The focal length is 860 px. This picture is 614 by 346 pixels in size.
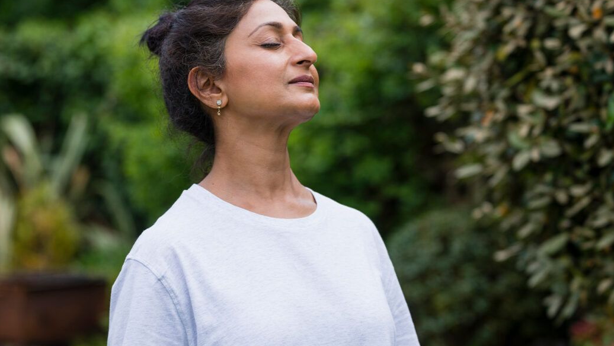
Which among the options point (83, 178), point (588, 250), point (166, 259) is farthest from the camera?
point (83, 178)

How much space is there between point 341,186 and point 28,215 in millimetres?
2824

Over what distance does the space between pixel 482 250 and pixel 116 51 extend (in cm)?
364

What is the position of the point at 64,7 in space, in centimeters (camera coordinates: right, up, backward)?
(-329, 224, -1160)

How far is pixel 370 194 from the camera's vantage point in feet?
19.2

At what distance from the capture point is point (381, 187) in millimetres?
5697

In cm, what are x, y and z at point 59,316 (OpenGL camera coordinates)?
(-180, -104, -621)

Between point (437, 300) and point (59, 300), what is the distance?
2.94 metres

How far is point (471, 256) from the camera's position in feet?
15.7

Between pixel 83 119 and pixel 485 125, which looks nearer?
pixel 485 125

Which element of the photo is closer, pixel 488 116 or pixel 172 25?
pixel 172 25

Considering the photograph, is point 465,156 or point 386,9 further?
point 386,9

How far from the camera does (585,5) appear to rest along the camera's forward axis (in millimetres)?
2681

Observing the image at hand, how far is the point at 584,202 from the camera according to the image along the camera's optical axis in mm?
2757

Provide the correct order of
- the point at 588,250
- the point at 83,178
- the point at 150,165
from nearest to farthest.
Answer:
the point at 588,250 < the point at 150,165 < the point at 83,178

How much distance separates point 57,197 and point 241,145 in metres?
6.45

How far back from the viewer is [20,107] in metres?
9.23

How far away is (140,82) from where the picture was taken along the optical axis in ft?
22.4

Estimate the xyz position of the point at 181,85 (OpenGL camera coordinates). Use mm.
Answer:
(-279, 194, -1898)

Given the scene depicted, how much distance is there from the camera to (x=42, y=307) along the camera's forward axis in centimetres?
612

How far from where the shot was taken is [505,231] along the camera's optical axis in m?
4.16

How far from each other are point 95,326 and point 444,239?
2917 mm

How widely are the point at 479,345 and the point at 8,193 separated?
4.87 metres
